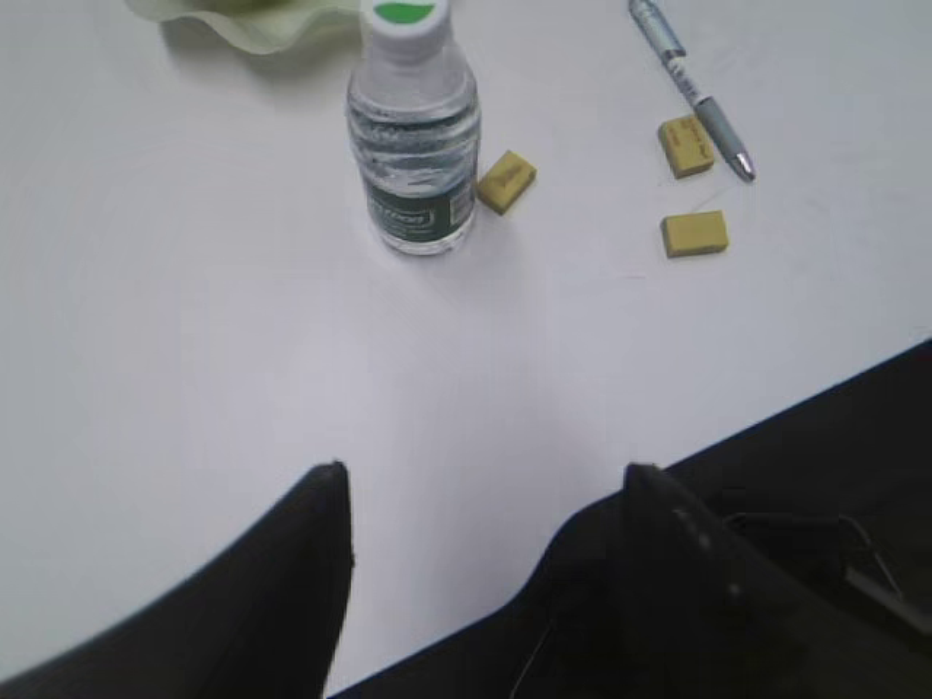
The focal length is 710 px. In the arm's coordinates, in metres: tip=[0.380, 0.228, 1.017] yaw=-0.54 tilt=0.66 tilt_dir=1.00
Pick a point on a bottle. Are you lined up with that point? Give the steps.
Bottle: pixel (412, 101)
Going straight down, the gripper lands at: (460, 535)
Gap right in the picture: about -0.022 m
Gap up in the picture: about 0.157 m
Picture right, in the arm's axes = (cos(yaw), sin(yaw)) = (cos(-0.54), sin(-0.54)) = (0.858, -0.514)
Picture up, in the arm's axes = (-sin(yaw), cos(yaw)) = (0.514, 0.858)
Move = gap right * picture right + gap up * picture up = -0.022 * (0.858, -0.514) + 0.157 * (0.514, 0.858) = (0.062, 0.146) m
Goal = tip + move = (0.380, 0.228) + (0.062, 0.146) = (0.442, 0.374) m
Length of the move = sqrt(0.062^2 + 0.146^2) = 0.159 m
Lined up (within 0.02 m)? 0.159 >= 0.02, so no
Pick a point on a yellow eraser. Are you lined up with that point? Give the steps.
Yellow eraser: pixel (513, 174)
Going straight down, the gripper lands at: (460, 535)
Gap right in the picture: about 0.026 m
Gap up in the picture: about 0.193 m
Picture right, in the arm's axes = (cos(yaw), sin(yaw)) = (cos(-0.54), sin(-0.54)) = (0.858, -0.514)
Picture up, in the arm's axes = (-sin(yaw), cos(yaw)) = (0.514, 0.858)
Move = gap right * picture right + gap up * picture up = 0.026 * (0.858, -0.514) + 0.193 * (0.514, 0.858) = (0.122, 0.152) m
Goal = tip + move = (0.380, 0.228) + (0.122, 0.152) = (0.502, 0.380) m
Length of the move = sqrt(0.122^2 + 0.152^2) = 0.195 m
Lined up (within 0.02 m)? 0.195 >= 0.02, so no
